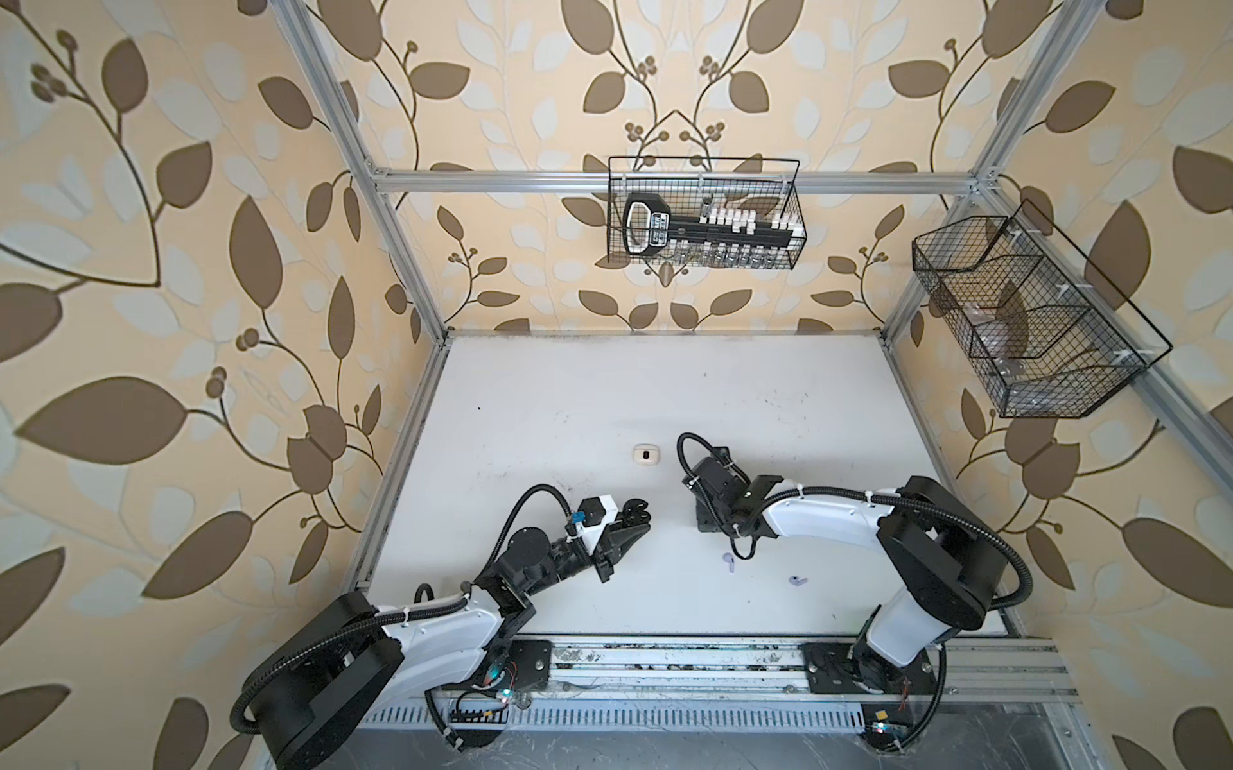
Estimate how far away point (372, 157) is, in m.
0.921
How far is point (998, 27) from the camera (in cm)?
74.9
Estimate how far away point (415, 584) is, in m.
0.744
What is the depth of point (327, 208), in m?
0.849
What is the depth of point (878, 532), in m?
0.476
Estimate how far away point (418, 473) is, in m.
1.006
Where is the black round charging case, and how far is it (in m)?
(634, 513), 0.736 m
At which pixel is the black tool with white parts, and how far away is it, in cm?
(649, 229), 85.6 cm
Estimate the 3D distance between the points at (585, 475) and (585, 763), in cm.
46.7
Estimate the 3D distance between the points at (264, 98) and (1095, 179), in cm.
123.3
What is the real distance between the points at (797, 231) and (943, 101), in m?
0.338
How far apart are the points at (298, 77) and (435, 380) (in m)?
0.629
